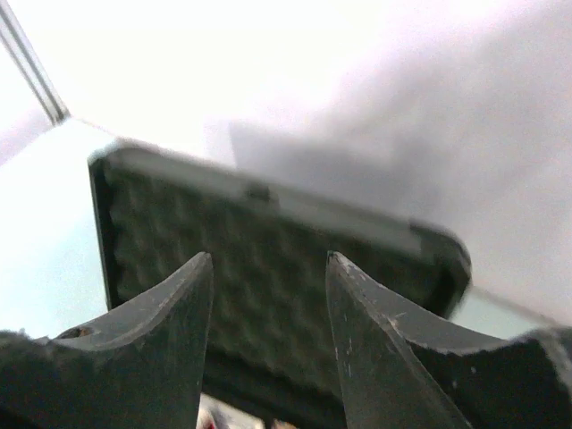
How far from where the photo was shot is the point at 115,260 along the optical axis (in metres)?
0.391

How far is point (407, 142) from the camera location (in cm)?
40.9

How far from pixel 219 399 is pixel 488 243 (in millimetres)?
351

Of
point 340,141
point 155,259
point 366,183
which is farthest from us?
point 366,183

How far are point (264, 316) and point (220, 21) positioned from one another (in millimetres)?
315

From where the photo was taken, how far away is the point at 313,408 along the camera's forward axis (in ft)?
1.245

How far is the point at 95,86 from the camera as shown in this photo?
25.01 inches

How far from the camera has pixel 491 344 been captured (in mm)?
43

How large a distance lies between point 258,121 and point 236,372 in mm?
304

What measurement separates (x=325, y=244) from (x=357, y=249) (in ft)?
0.077

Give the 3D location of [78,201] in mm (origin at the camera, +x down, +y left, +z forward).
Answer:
(-21, 335, 603)

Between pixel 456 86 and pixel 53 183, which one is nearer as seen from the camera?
pixel 456 86

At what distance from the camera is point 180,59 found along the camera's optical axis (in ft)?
1.598

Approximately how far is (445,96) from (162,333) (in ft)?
1.139

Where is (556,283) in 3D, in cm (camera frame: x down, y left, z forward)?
(7.9, -30.6, 44.4)

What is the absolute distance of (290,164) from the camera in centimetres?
53.3

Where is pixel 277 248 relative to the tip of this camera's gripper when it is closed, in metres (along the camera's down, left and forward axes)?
(0.010, 0.000, 0.159)

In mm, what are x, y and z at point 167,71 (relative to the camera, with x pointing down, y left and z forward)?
(-195, 162, 518)

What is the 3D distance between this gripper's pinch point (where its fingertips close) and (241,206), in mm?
154

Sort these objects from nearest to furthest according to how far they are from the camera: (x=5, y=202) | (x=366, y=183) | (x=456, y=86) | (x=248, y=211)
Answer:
(x=248, y=211), (x=456, y=86), (x=366, y=183), (x=5, y=202)

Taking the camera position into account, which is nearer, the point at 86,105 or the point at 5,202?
the point at 5,202

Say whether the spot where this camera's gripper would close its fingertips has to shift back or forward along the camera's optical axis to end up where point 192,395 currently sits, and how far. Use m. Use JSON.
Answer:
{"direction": "back", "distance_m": 0.041}

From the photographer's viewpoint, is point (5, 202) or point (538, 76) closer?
point (538, 76)

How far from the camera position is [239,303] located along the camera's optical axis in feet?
1.182

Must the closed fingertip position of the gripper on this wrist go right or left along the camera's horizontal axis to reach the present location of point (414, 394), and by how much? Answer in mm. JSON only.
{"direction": "right", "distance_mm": 27}

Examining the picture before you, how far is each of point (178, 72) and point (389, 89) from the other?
11.30 inches

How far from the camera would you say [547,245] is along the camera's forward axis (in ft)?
1.358
